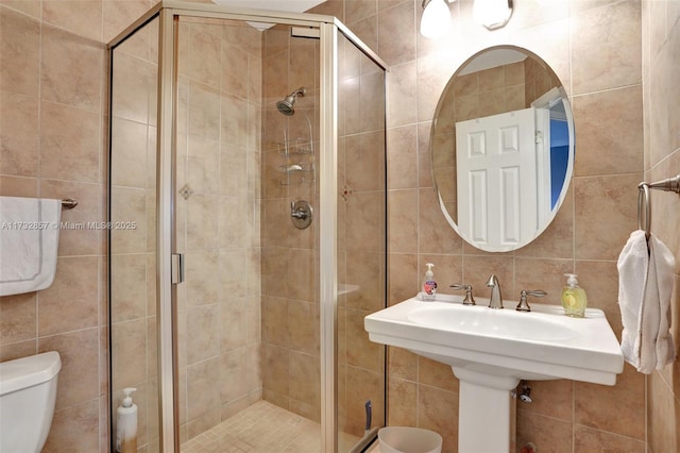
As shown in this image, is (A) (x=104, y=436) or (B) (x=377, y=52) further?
(B) (x=377, y=52)

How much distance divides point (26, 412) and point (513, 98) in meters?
2.11

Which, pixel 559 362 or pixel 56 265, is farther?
pixel 56 265

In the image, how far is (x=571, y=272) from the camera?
1.32 m

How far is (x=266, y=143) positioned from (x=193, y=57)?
0.41m

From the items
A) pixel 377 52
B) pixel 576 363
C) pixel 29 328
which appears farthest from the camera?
pixel 377 52

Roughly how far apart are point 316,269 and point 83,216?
101cm

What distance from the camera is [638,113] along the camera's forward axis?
3.97 ft

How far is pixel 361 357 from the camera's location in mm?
1559

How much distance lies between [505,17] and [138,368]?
2.10 meters

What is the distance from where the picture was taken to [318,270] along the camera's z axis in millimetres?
1374

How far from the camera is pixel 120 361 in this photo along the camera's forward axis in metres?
1.47

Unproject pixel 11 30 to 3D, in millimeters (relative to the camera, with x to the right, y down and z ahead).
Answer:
(-1213, -723, 1252)

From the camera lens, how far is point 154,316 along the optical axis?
131cm

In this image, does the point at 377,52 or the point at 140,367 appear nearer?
the point at 140,367

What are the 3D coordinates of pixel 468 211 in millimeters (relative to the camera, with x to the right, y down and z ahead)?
(571, -69, 1515)

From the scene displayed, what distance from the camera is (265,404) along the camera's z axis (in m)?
1.42

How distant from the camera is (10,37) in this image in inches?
49.2

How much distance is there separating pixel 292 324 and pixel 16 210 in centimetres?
107

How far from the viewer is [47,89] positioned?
1339mm

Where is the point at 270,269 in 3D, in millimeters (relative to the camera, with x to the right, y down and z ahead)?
(-289, 178, 1407)

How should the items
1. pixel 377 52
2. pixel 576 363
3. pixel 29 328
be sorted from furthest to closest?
pixel 377 52 → pixel 29 328 → pixel 576 363

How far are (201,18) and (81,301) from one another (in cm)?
124
